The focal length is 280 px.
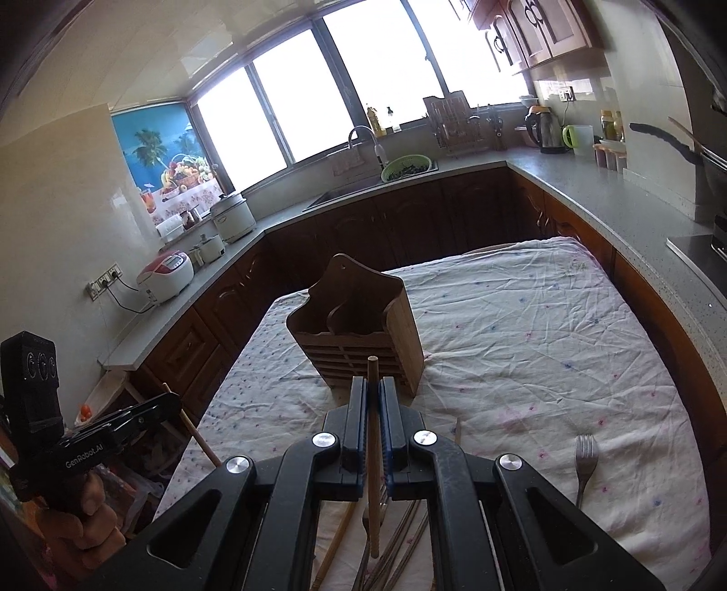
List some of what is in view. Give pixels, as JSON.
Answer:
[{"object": "bright windows", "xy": [272, 113]}]

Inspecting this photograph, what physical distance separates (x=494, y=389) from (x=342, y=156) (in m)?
1.912

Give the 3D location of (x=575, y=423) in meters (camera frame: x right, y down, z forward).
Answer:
(0.234, 0.127, 0.236)

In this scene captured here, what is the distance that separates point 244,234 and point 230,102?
4.457 ft

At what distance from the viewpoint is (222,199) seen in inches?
63.24

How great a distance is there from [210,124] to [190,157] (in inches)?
16.80

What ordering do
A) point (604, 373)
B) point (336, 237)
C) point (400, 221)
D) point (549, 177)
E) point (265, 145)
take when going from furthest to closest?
1. point (265, 145)
2. point (336, 237)
3. point (400, 221)
4. point (549, 177)
5. point (604, 373)

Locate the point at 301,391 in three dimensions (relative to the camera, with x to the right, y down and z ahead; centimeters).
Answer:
(-11.4, 13.3, 44.5)

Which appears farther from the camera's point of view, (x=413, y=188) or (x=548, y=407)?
(x=413, y=188)

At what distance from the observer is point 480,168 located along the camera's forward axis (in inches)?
45.84

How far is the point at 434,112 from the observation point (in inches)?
53.40

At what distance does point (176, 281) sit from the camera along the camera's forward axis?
3.817 feet

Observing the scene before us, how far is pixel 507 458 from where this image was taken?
0.062 meters

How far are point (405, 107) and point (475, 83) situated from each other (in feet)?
1.833

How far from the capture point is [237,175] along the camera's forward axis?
2166mm

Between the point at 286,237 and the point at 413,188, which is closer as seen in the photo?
the point at 413,188

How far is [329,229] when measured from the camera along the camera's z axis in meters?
1.548

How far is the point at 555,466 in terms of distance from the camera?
0.212m
